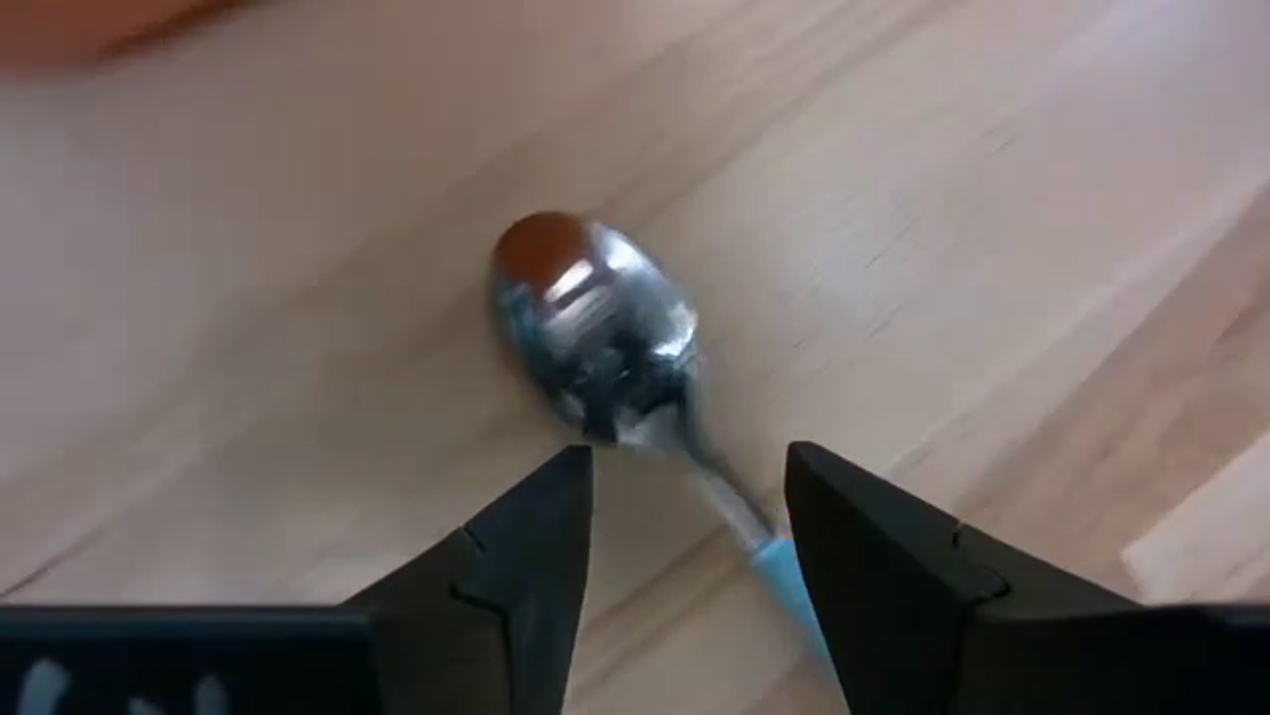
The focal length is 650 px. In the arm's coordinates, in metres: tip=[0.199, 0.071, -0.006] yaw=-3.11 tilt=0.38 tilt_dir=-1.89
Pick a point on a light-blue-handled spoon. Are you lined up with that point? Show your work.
Light-blue-handled spoon: at (594, 340)
Spot straight below the gripper: (688, 468)
Error right in the picture ≈ -0.017 m
Error up in the picture ≈ 0.024 m
Picture right, in the arm's axes = (cos(yaw), sin(yaw)) = (cos(-3.11), sin(-3.11)) = (-1.000, -0.032)
Picture up, in the arm's axes = (-sin(yaw), cos(yaw)) = (0.032, -1.000)
Move = error right × picture right + error up × picture up = -0.017 × (-1.000, -0.032) + 0.024 × (0.032, -1.000) = (0.018, -0.023) m
New position = tip + move = (0.199, 0.071) + (0.018, -0.023) = (0.217, 0.048) m
Length of the move = √(0.018² + (-0.023)²) = 0.029 m
Lined up (within 0.02 m)? 0.029 ≥ 0.02, so no
